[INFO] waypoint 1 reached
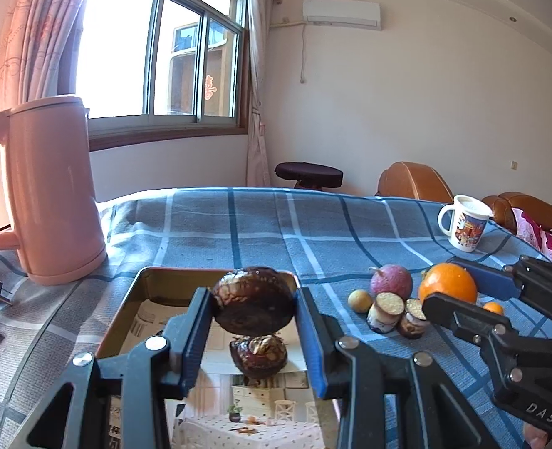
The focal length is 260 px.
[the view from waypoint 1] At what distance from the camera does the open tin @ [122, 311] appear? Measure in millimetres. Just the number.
164
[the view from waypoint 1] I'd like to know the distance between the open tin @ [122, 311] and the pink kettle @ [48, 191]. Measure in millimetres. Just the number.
184
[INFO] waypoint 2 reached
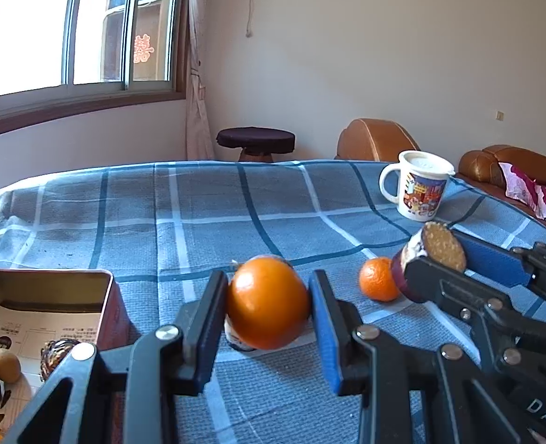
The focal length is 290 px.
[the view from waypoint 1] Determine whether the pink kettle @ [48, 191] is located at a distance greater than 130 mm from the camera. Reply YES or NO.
YES.
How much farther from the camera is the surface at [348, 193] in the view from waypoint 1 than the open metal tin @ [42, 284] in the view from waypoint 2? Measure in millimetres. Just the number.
2358
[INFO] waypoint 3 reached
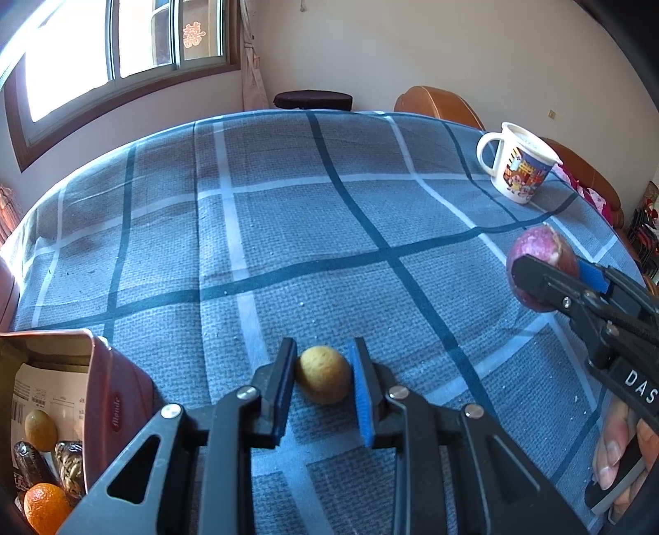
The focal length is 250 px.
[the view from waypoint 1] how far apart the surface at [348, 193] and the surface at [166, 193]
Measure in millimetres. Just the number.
2347
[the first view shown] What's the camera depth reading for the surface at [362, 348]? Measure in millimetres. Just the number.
75
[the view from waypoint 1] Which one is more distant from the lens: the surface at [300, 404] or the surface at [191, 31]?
surface at [191, 31]
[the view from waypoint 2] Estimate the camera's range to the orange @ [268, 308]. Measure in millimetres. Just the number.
102
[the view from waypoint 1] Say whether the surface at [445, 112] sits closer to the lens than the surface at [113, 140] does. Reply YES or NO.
NO.
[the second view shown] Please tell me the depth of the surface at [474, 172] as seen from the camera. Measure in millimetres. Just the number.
2007
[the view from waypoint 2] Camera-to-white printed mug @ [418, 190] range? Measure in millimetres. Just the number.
410
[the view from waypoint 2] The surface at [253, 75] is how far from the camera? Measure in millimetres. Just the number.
2278
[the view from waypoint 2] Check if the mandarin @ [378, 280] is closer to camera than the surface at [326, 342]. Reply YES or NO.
NO.
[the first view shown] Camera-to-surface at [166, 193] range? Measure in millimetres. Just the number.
404
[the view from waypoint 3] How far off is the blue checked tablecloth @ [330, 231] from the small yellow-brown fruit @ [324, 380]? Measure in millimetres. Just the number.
120
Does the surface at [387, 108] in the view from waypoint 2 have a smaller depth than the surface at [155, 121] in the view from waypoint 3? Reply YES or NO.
NO.
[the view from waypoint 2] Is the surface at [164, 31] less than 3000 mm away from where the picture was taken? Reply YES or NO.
YES.
